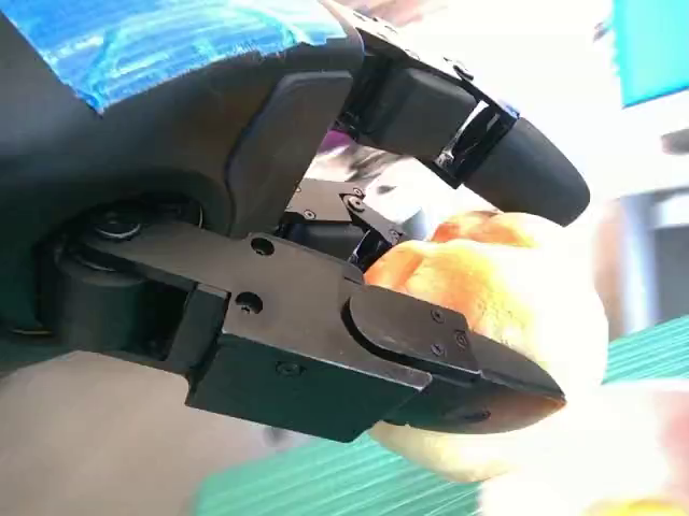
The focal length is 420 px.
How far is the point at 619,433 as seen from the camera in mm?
271

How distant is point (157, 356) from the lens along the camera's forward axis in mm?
69

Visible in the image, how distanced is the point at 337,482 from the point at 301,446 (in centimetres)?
6.8

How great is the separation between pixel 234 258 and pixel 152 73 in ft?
0.09

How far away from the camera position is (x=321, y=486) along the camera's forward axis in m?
0.38

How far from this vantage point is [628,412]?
10.81 inches

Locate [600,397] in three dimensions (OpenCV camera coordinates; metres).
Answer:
(0.170, 0.090, 0.276)

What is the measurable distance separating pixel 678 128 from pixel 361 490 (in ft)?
3.25

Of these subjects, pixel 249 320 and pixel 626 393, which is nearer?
pixel 249 320

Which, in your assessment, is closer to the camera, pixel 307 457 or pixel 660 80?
pixel 307 457

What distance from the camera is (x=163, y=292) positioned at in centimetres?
6.4

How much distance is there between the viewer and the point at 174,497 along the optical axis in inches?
16.17

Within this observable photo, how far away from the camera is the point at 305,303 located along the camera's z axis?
71 millimetres

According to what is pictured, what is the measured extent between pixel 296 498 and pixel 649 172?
86.0 cm

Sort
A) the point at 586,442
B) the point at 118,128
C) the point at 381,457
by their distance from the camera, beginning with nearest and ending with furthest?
the point at 118,128, the point at 586,442, the point at 381,457

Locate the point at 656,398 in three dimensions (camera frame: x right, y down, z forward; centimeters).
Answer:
(20.4, 9.0, 27.3)

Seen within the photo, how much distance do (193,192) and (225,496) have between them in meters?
0.42

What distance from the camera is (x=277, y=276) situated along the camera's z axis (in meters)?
0.07

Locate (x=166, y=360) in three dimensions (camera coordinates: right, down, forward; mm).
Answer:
(-29, 16, 69)

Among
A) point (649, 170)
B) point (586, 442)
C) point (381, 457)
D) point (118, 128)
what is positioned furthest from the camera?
point (649, 170)

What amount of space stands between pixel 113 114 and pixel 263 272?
0.102ft

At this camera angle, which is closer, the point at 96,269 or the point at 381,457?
the point at 96,269

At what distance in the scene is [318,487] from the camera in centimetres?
37.8
